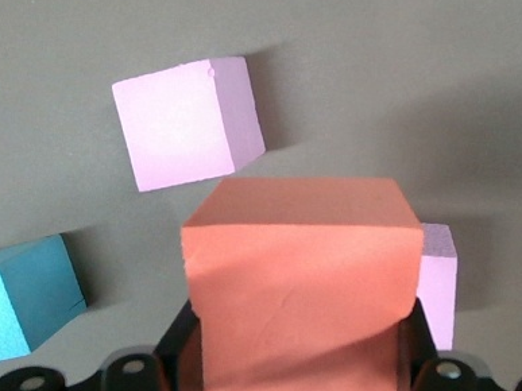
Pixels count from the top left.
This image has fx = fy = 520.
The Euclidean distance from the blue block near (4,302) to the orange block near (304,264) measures 10.9 inches.
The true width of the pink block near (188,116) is 3.1 inches.
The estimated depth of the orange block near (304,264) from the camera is 5.3 inches.
